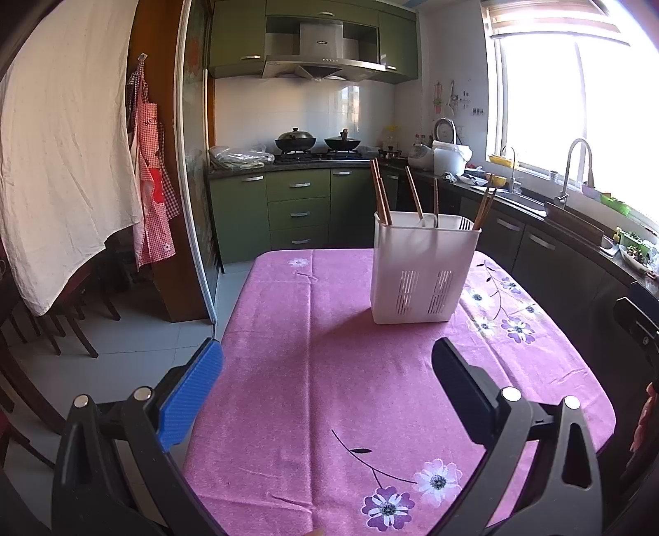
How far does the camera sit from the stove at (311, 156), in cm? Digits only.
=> 186.6
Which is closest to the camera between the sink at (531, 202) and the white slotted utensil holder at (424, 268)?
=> white slotted utensil holder
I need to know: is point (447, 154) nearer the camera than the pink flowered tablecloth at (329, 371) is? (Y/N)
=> N
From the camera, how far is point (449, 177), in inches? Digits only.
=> 46.4
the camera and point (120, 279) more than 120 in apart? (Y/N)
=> N
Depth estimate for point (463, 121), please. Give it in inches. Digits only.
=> 57.8
